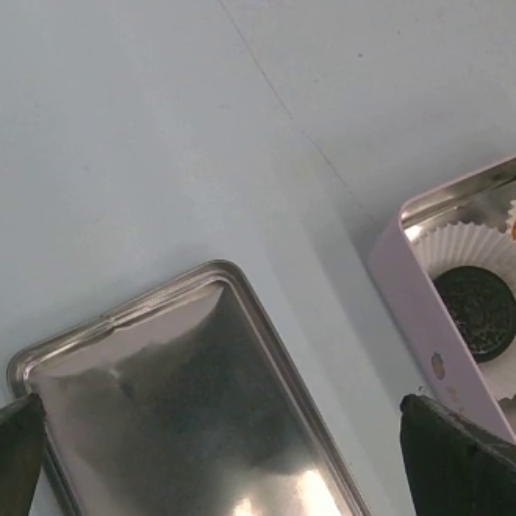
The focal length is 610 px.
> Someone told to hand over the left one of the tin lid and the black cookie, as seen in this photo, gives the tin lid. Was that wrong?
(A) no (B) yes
A
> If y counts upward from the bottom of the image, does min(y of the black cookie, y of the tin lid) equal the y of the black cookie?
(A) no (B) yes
A
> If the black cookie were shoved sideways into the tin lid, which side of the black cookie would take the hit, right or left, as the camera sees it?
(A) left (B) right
A
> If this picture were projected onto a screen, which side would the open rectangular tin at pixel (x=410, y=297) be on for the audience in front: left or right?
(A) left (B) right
B
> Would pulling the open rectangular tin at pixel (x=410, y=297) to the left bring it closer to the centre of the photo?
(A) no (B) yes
B
